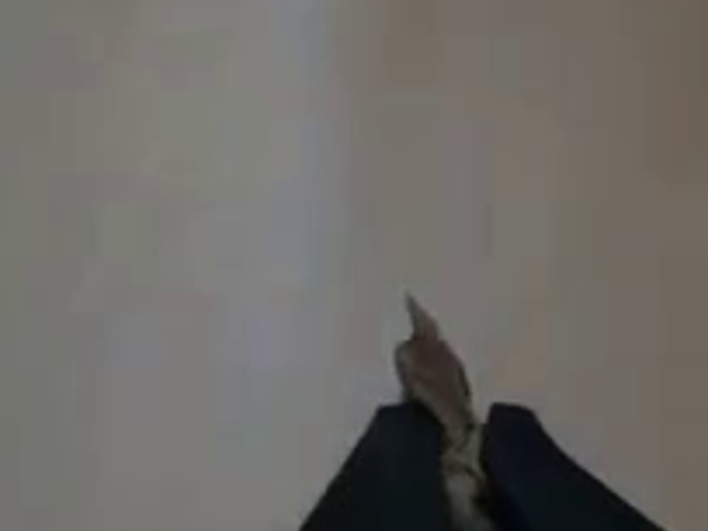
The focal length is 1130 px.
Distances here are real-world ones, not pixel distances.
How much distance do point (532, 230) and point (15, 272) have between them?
0.300 ft

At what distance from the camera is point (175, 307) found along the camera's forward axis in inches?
7.67

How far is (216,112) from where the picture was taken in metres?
0.212

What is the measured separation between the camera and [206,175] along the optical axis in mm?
207

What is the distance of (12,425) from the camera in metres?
0.186

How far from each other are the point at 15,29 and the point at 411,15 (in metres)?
0.078

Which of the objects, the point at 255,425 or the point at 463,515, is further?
the point at 255,425

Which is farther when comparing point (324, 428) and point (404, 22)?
point (404, 22)

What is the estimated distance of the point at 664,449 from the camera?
18.3cm

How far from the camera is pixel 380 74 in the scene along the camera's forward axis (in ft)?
0.708

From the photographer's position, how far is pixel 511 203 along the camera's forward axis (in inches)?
7.99

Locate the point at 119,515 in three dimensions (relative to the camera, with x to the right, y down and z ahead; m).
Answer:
(-0.037, 0.040, 0.179)

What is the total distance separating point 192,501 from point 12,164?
73 mm

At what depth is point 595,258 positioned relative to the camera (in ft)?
0.649

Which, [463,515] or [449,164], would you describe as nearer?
[463,515]

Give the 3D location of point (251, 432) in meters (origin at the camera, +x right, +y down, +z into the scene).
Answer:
(-0.017, 0.027, 0.185)

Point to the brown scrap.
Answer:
(439, 397)
